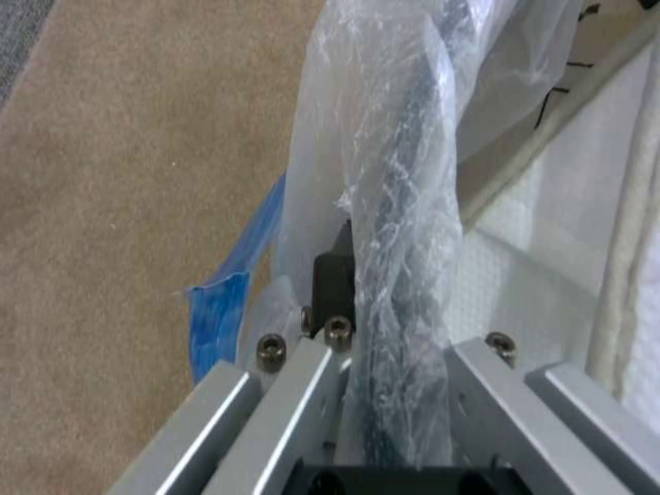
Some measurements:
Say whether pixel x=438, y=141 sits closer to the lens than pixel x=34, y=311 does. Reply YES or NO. YES
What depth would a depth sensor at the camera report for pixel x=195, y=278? 42.4 cm
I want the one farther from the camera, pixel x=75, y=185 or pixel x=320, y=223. pixel x=75, y=185
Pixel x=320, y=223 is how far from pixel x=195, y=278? 32.0 cm
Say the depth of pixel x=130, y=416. 37.7 cm
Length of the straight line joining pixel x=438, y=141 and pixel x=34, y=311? 46.8 cm
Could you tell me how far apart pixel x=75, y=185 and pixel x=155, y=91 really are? 13.5 cm
